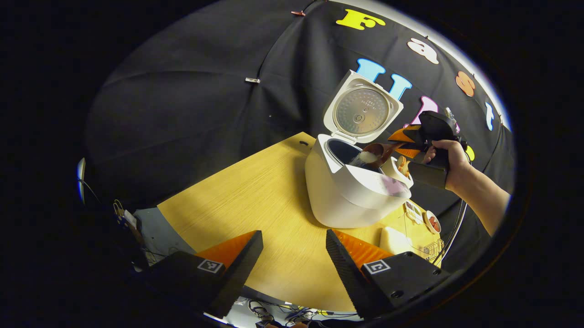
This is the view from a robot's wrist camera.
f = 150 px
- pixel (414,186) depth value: 0.678 m
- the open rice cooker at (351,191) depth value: 0.249 m
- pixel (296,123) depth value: 0.844 m
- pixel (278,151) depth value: 0.590 m
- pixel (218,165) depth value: 0.914 m
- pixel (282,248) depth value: 0.264 m
